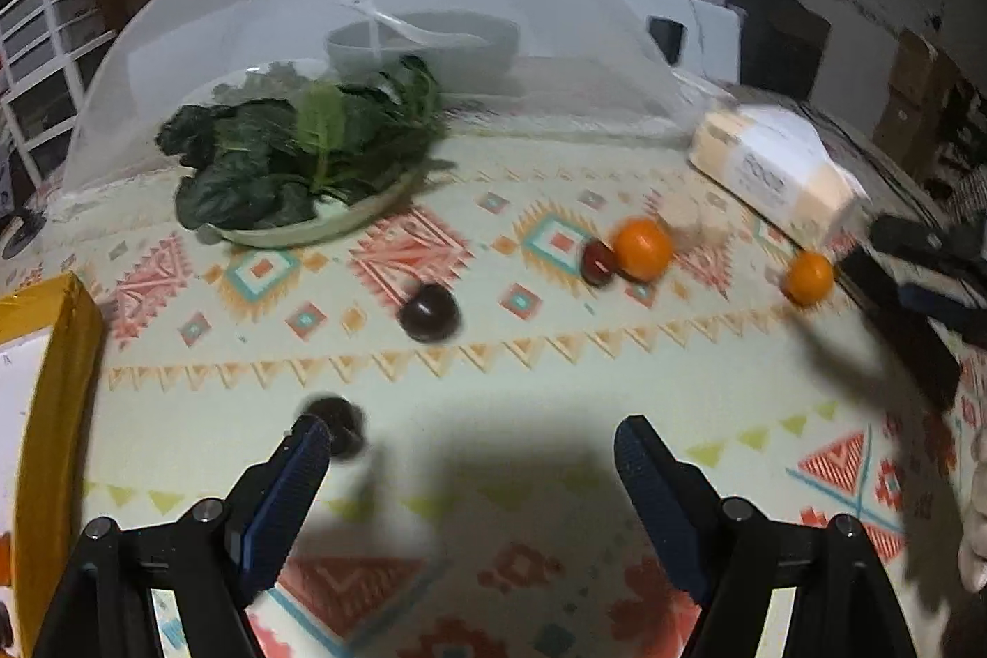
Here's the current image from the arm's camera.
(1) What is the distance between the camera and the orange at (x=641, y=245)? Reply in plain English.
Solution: The camera sees the orange at (x=641, y=245) at a depth of 21.7 cm.
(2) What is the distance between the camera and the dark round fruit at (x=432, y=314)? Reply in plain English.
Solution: The camera sees the dark round fruit at (x=432, y=314) at a depth of 19.5 cm.
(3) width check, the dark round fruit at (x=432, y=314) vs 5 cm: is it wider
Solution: No
